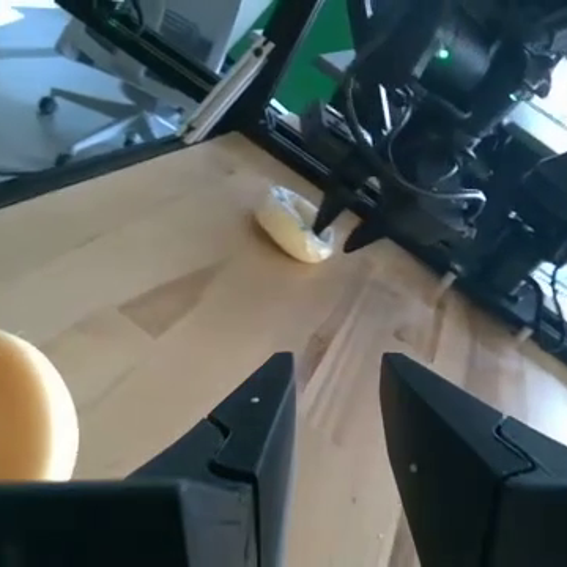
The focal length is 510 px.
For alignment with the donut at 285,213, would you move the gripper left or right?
left
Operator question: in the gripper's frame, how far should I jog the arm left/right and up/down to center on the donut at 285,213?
2.3 centimetres left, 4.2 centimetres down
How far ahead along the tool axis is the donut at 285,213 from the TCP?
34.1 centimetres
